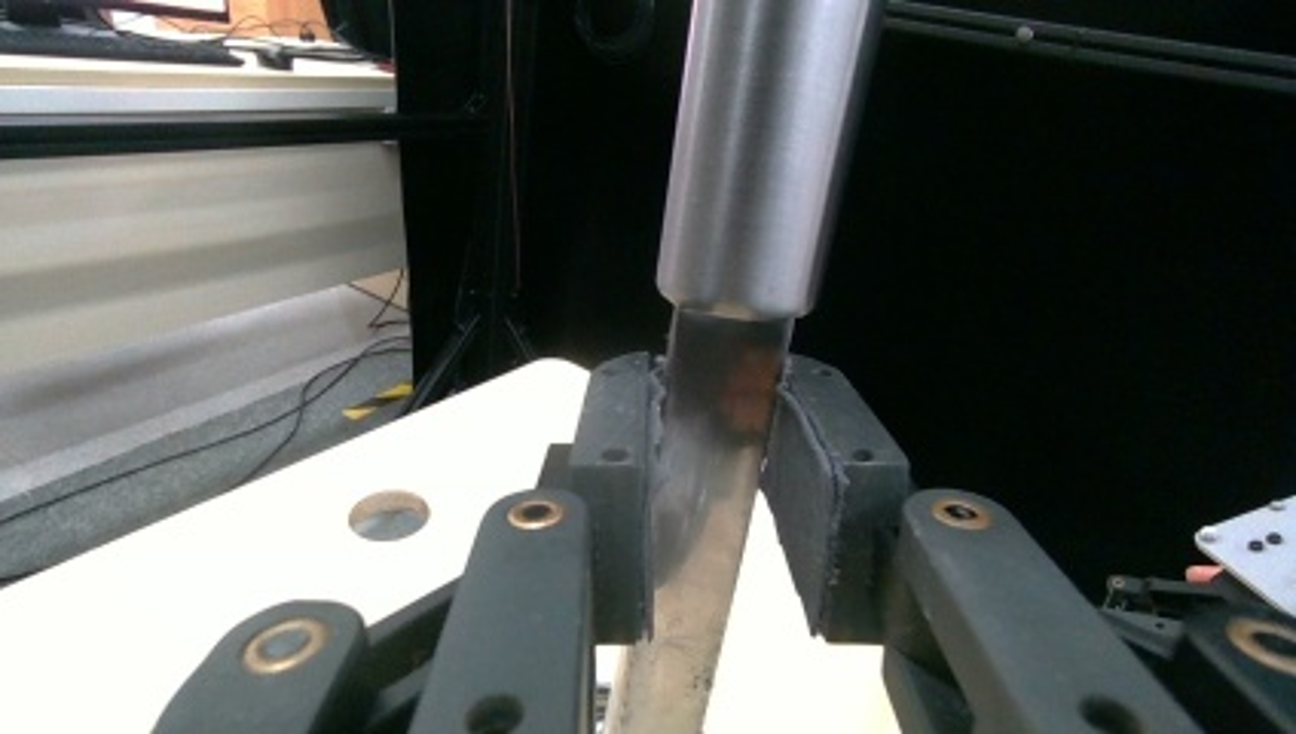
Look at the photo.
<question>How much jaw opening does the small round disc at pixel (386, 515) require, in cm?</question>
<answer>4.9 centimeters</answer>
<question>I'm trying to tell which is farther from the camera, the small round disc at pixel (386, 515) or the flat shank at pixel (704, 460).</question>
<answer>the small round disc</answer>
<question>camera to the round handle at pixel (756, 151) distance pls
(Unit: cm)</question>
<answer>8.5 centimeters</answer>
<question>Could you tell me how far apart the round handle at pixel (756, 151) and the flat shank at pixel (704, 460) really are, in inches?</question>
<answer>1.7 inches</answer>
